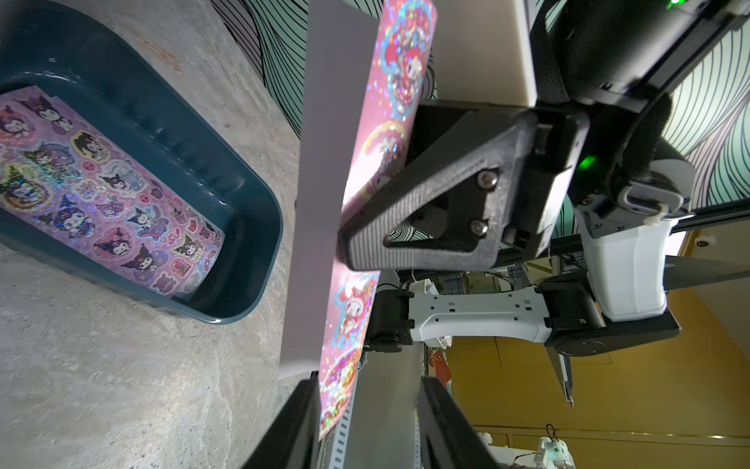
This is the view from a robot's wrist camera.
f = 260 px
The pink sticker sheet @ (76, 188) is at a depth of 21 centimeters.
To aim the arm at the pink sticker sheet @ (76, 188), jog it 23 centimeters to the left and 3 centimeters up.
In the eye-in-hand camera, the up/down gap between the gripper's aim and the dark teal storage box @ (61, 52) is 12 centimeters up.
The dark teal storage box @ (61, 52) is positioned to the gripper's left.
